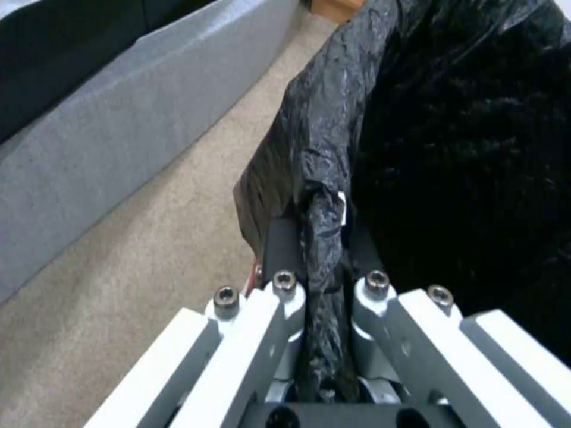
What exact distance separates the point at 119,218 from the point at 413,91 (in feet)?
1.585

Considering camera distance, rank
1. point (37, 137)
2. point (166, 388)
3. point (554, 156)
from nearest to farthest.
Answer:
point (166, 388), point (554, 156), point (37, 137)

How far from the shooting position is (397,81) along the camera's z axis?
0.166 m

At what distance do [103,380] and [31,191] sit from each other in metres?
0.202

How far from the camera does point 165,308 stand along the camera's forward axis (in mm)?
432

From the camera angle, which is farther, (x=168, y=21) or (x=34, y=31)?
(x=168, y=21)

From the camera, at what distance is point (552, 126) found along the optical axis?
168 millimetres

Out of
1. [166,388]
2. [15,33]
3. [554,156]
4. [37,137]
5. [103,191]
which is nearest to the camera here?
[166,388]

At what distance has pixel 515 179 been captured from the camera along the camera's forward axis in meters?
0.189

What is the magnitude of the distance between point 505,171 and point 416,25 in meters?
0.104

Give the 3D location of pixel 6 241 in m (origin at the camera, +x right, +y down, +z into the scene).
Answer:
(-0.349, 0.026, 0.355)

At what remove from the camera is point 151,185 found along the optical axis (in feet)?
1.748

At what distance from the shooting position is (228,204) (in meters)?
0.543

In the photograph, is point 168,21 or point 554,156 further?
point 168,21

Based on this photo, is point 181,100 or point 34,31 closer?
point 34,31

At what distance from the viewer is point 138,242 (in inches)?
18.71

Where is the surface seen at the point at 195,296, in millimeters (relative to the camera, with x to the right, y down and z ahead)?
(-141, 97, 448)

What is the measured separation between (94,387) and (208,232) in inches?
9.05

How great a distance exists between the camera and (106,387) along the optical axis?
0.371 metres

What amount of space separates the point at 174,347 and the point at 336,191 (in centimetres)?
6.2

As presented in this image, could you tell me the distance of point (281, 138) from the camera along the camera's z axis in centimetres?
12.1

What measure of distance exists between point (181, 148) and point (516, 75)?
0.528 m

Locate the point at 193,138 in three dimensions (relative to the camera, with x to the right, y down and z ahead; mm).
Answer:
(-190, -114, 588)
